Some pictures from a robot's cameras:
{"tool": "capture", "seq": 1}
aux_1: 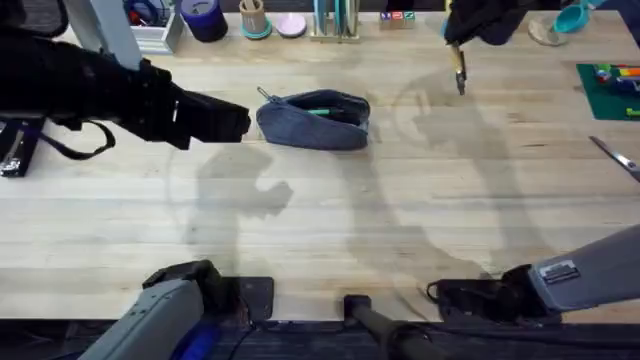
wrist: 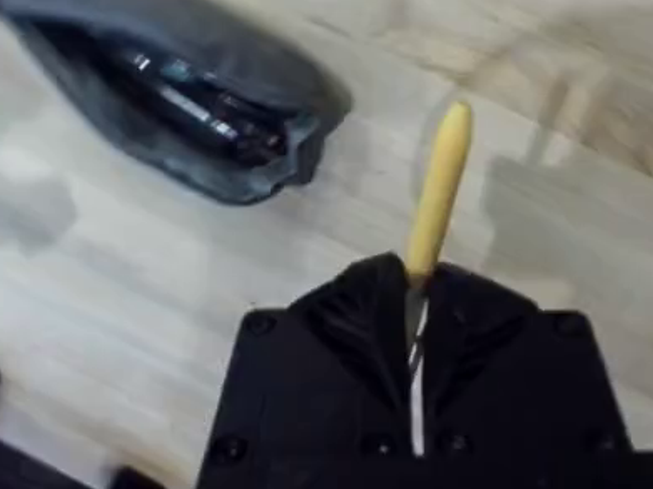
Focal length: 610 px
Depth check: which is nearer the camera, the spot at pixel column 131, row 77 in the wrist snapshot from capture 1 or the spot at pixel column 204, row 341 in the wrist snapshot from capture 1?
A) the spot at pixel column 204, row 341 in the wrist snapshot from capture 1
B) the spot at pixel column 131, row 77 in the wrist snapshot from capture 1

B)

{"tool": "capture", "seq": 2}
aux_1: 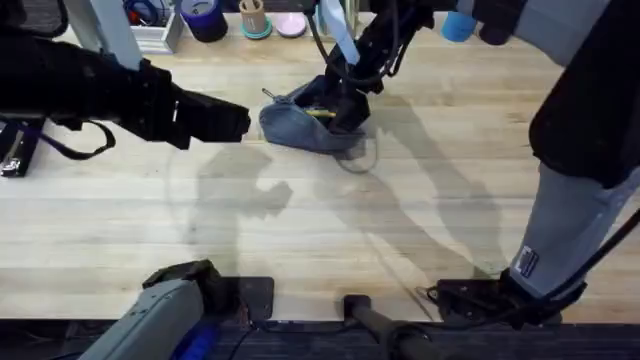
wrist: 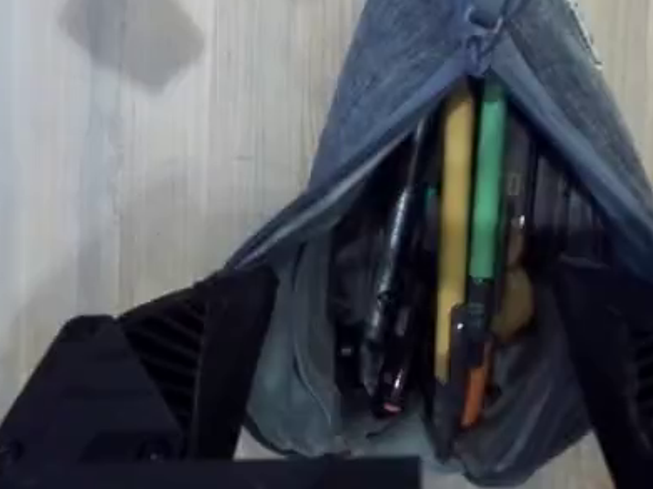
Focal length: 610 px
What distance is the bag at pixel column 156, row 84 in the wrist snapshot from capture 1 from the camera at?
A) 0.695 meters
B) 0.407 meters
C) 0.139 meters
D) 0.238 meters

B)

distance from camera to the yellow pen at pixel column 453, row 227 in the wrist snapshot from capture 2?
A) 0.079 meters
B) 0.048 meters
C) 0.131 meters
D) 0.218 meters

D)

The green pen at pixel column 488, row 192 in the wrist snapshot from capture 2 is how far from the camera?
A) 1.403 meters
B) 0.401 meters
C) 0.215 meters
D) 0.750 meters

C)

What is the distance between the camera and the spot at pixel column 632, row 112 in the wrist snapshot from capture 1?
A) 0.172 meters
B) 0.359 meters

B)

